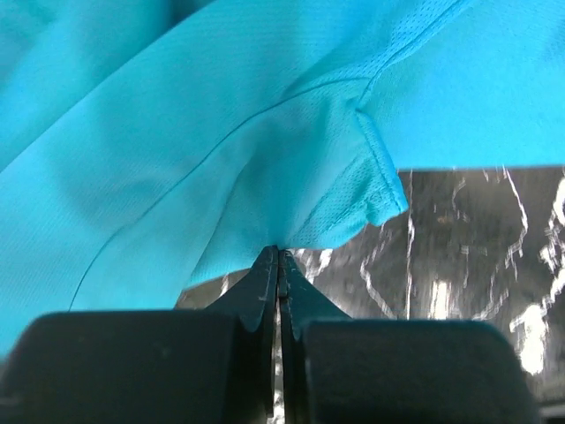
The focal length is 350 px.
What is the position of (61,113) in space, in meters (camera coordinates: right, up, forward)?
(-0.087, 0.040, 0.133)

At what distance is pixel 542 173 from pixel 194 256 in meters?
0.170

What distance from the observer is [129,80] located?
0.126m

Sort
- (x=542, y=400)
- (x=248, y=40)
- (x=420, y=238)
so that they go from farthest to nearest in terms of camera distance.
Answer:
(x=542, y=400) → (x=420, y=238) → (x=248, y=40)

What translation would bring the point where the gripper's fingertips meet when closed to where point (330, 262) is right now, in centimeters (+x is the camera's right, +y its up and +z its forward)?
(2.6, -0.5, 2.6)

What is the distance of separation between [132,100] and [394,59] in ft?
0.325

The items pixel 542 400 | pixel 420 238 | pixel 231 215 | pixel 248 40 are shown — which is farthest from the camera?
pixel 542 400

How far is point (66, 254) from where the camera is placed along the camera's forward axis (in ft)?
0.508

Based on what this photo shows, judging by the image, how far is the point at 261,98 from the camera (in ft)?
0.438

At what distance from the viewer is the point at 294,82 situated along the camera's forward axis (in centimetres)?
13.1

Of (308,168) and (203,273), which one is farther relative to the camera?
(203,273)

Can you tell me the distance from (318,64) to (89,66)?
8.5 cm

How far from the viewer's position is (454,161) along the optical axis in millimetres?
154

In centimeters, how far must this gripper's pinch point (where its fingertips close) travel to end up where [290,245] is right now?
0.9

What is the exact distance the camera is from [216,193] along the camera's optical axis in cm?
14.7

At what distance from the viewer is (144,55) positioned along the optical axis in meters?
0.122

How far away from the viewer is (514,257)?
0.598 feet

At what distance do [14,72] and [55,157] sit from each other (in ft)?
0.108

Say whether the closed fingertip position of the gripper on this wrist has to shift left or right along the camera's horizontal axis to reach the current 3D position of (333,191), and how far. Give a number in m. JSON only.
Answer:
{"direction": "right", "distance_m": 0.022}

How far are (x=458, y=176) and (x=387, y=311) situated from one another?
0.268 feet

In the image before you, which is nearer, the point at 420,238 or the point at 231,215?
the point at 231,215

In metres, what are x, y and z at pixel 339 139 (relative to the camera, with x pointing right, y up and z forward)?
(0.022, 0.030, 0.135)

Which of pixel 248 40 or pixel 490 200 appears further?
pixel 490 200

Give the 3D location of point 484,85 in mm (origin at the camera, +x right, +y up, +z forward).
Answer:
(82, 53, 139)

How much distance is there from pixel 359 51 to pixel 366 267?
0.335 feet

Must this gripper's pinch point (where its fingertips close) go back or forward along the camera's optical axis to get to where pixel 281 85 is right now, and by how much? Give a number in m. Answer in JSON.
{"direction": "back", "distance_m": 0.018}

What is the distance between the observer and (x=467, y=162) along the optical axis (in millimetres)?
156
